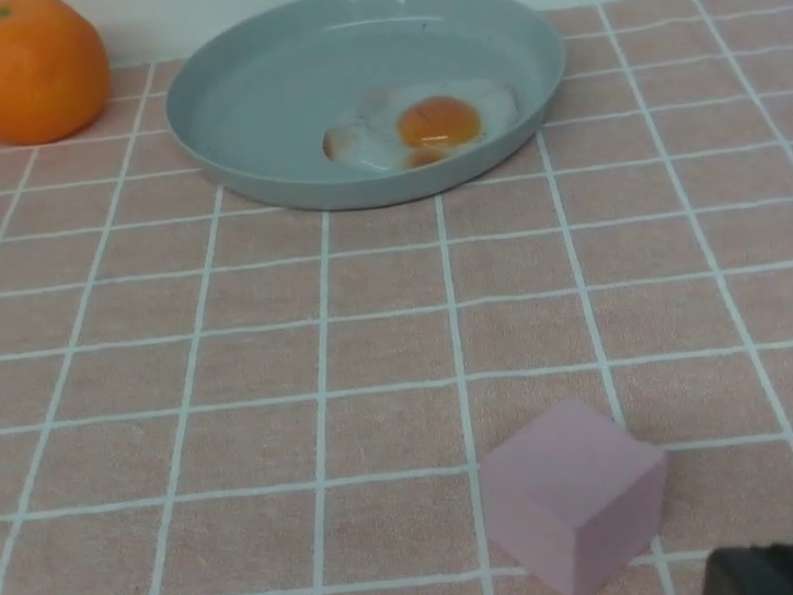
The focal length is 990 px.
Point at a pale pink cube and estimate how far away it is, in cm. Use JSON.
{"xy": [571, 477], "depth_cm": 25.5}
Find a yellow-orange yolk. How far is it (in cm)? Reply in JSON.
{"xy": [439, 124], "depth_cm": 44.0}
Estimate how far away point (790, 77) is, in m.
0.45
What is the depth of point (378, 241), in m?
0.40
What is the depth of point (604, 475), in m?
0.25
